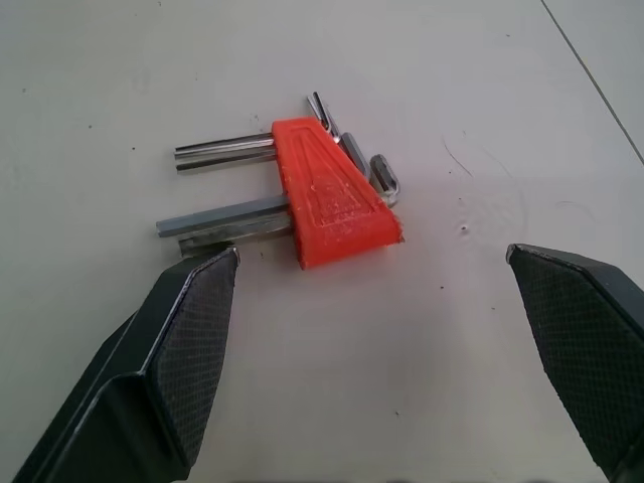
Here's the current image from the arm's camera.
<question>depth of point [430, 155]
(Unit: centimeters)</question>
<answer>13.3 centimeters.</answer>
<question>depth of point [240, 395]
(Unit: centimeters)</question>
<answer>8.6 centimeters.</answer>
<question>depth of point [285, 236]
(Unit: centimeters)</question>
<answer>10.9 centimeters.</answer>
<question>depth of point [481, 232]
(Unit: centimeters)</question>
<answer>12.1 centimeters.</answer>
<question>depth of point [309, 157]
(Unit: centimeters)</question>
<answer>11.4 centimeters.</answer>
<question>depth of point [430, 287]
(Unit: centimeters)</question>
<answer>10.8 centimeters.</answer>
